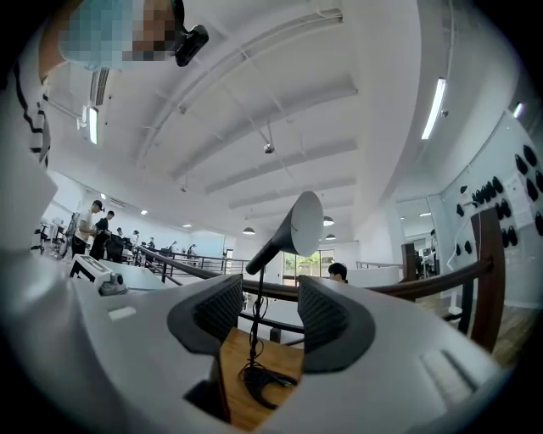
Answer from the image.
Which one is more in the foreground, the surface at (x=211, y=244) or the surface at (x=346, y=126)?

The surface at (x=346, y=126), it seems.

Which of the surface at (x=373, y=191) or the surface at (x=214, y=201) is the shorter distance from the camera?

I'd say the surface at (x=373, y=191).

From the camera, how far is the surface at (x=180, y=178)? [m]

4.28 m or so.

